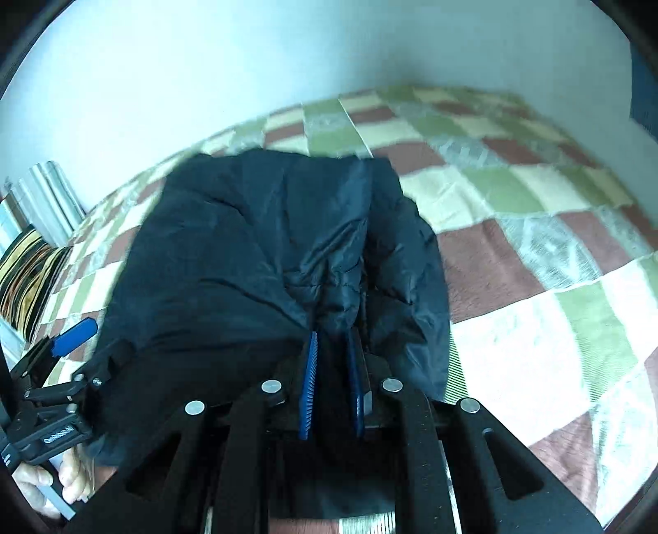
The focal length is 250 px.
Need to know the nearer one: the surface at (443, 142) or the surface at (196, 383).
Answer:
the surface at (196, 383)
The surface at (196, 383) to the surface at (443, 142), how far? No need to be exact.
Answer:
0.45 m
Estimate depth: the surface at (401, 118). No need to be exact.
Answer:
0.43 m
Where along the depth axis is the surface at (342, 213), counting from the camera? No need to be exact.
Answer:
0.17 m
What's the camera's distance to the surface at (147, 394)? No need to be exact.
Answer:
0.11 m
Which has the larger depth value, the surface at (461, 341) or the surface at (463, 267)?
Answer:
the surface at (463, 267)
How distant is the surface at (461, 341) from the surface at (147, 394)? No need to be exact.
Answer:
0.22 m
